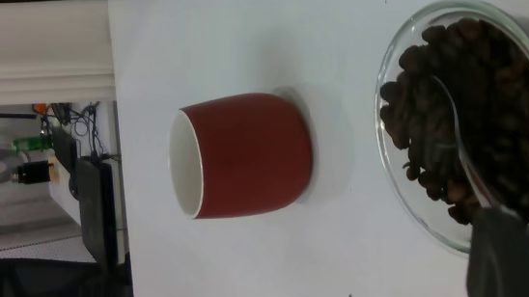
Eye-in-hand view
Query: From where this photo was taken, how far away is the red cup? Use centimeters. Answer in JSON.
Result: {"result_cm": 40.2}
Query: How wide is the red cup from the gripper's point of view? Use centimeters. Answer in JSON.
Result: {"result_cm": 11.0}
